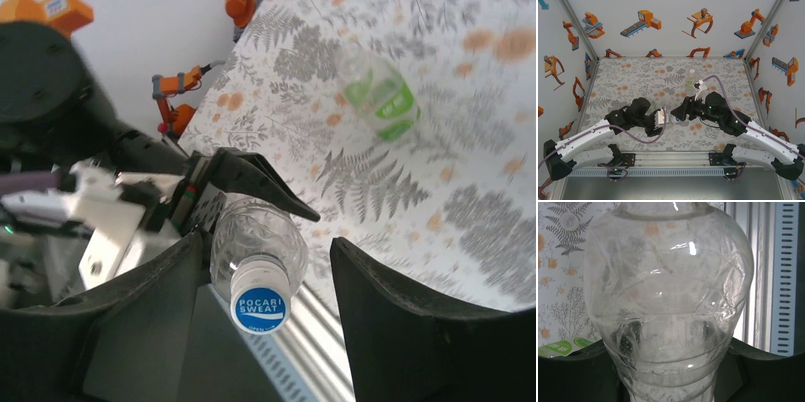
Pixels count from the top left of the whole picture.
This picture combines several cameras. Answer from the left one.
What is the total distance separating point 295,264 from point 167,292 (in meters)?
0.11

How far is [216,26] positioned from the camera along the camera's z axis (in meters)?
0.72

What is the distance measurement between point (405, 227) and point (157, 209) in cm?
32.7

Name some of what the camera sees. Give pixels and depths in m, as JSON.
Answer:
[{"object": "green-tinted bottle", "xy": [381, 92], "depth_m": 0.336}, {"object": "colourless bottle", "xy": [255, 243], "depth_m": 0.192}, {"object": "small round bottle cap", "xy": [260, 306], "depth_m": 0.156}]

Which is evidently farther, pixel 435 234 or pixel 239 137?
pixel 239 137

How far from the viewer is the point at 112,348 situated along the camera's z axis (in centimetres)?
6.5

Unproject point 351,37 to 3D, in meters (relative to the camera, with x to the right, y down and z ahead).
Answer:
(0.128, -0.253, 0.513)

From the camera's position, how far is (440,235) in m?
0.37

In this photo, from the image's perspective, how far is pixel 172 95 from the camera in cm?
74.5

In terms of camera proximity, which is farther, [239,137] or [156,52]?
[156,52]

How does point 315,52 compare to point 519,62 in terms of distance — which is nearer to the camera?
point 519,62

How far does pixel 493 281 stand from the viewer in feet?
1.08

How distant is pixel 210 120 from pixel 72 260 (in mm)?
594

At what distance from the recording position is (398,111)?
0.36 m

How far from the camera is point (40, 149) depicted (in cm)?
18.6

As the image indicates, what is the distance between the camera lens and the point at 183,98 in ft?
2.52

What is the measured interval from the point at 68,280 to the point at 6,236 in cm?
39.4

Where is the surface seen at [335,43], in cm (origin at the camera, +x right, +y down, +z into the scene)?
(10.6, -25.2, 53.0)
